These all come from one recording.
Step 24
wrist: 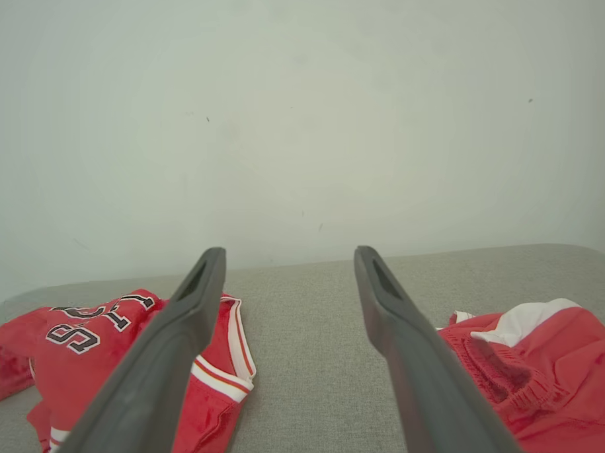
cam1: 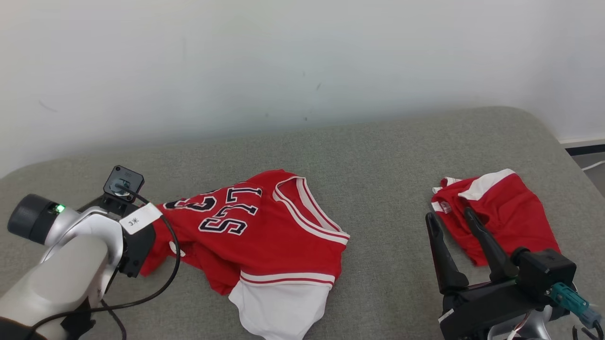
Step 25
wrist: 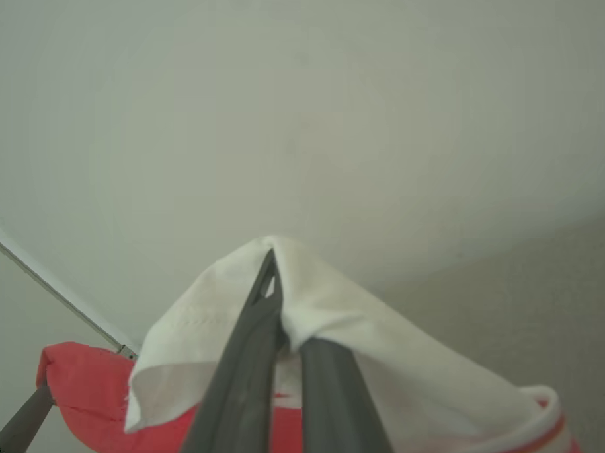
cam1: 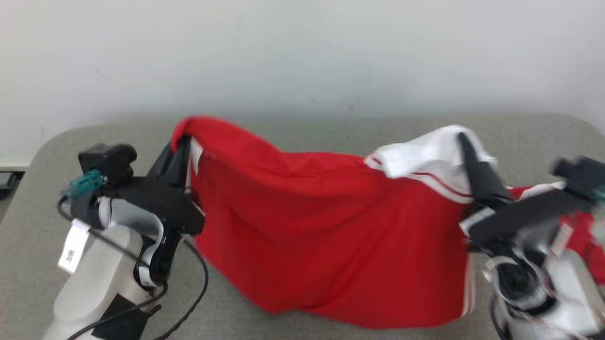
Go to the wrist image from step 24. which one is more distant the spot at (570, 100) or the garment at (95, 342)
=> The spot at (570, 100).
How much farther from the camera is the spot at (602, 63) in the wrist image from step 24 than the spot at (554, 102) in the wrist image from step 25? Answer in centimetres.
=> 12.8 centimetres.
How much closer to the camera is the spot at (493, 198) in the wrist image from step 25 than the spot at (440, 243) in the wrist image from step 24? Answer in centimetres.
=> 20.3 centimetres.
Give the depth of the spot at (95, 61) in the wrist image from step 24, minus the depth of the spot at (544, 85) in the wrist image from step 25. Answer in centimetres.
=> 21.2 centimetres.
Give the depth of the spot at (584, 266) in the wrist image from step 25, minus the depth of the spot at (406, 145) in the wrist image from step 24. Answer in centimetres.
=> -25.5 centimetres.
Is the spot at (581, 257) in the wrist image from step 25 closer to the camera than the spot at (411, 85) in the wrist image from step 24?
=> Yes.
